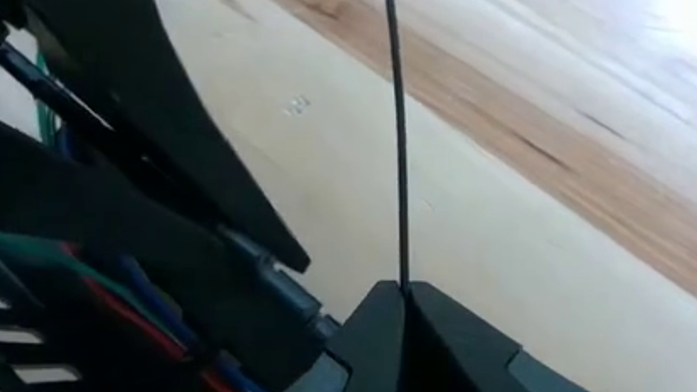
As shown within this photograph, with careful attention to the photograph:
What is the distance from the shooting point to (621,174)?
6.38 inches

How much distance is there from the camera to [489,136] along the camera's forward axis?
0.562 feet

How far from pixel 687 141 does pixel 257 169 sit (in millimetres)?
133

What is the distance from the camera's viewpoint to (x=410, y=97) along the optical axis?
0.589 ft

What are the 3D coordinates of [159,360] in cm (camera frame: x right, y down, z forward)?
(-4.3, 3.8, 12.5)

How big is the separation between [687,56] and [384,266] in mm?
118

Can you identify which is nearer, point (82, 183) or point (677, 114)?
point (82, 183)

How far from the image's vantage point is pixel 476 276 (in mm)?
157

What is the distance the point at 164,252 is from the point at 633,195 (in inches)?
5.18

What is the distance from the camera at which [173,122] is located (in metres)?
0.102

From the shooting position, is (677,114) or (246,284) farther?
(677,114)

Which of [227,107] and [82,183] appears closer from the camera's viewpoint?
[82,183]

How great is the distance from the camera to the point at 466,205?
0.540 feet

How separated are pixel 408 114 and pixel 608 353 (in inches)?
3.64

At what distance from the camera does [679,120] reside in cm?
16.6

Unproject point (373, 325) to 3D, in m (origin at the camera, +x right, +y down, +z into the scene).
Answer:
(0.004, 0.019, 0.082)

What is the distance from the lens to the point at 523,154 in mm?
168

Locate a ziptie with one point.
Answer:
(398, 100)
